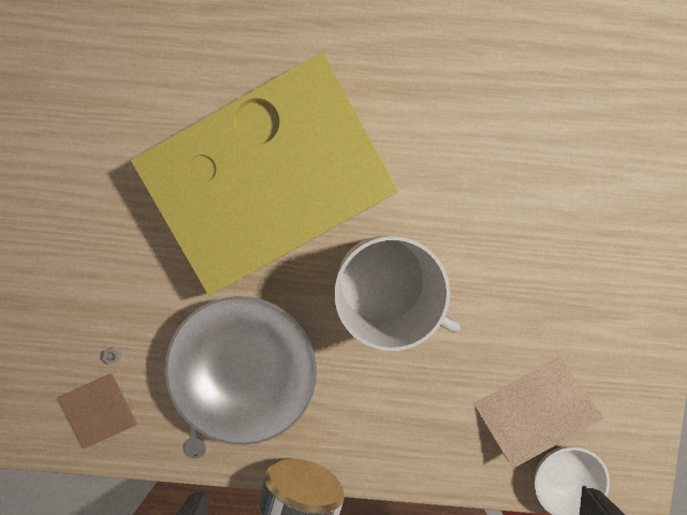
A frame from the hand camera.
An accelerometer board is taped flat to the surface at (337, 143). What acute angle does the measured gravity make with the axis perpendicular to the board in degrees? About 0 degrees.
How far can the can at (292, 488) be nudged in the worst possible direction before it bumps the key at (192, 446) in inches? About 3 inches.
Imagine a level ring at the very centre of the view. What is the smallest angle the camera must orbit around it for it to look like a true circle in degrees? About 4 degrees.
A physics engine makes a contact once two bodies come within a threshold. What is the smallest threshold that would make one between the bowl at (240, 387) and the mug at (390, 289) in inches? About 2 inches.
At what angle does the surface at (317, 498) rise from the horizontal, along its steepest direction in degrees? About 90 degrees.
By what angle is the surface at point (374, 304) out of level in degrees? About 0 degrees.
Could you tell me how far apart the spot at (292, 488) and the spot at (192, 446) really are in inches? About 5 inches.
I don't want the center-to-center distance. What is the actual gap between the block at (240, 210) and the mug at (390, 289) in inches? About 1 inch.
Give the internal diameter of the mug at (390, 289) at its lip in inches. About 4 inches.
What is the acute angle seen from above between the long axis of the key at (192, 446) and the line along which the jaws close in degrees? About 78 degrees.
